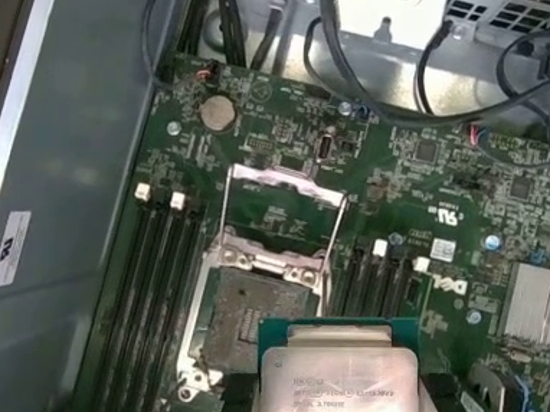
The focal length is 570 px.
Q1. Let me know the depth of the silver heatsink located at x=549, y=304. Use cm.
A1. 31.1 centimeters

Q2. How far is the spot at pixel x=542, y=402 to the cpu cover located at x=269, y=177 in cm?
A2. 20.1 centimeters

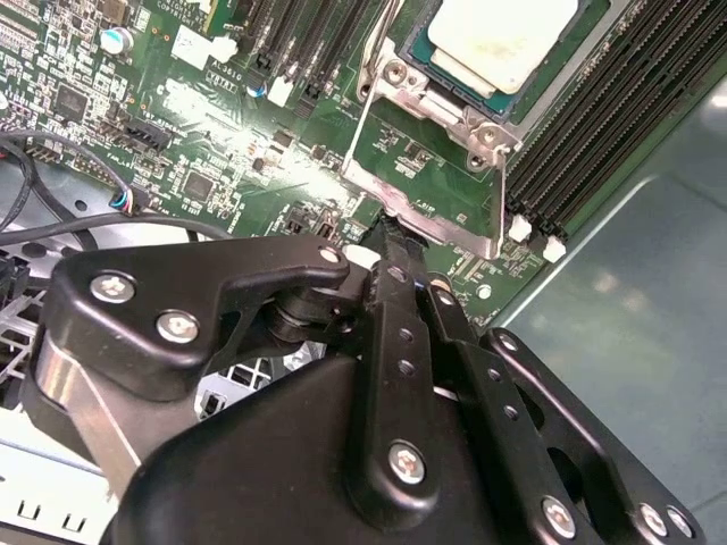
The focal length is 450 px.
Q3. Let me know the depth of the cpu cover located at x=498, y=189. Use cm.
A3. 19.6 centimeters

Q4. How far is the grey case wall located at x=637, y=295 to the cpu cover located at x=498, y=189 in cm?
A4. 6.9 centimeters

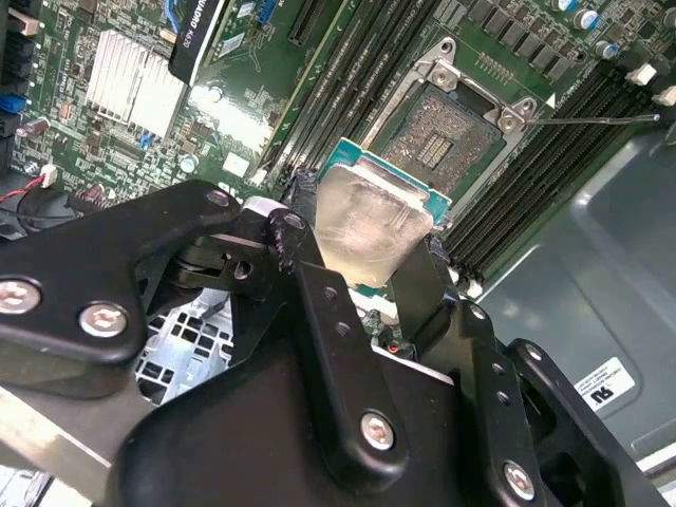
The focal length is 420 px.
Q5. Let me know the depth of the cpu located at x=373, y=217. Use cm.
A5. 14.4 centimeters

Q6. How far is the spot at pixel x=558, y=316 to the cpu located at x=373, y=217 in cm?
A6. 14.5 centimeters

